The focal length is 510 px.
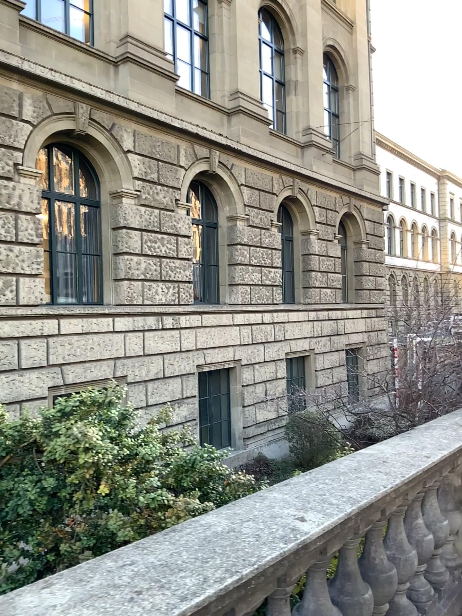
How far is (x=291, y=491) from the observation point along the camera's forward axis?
182 centimetres

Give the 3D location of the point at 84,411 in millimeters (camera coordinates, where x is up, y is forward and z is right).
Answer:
(-523, 2420, -692)

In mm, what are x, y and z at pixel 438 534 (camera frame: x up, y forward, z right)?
(-1332, 2916, 1189)

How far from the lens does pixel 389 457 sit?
2.27 metres

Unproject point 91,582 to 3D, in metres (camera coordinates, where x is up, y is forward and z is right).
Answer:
(-0.63, 1.14, -0.31)

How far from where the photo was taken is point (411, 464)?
2.18m

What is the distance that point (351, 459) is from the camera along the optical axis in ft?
7.36

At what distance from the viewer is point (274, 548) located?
136 cm

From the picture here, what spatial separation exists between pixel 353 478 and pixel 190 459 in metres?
0.88

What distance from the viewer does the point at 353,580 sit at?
2062mm

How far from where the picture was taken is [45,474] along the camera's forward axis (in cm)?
240

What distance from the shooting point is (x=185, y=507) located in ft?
7.04

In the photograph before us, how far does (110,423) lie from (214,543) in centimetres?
131

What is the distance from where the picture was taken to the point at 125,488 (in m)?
2.29
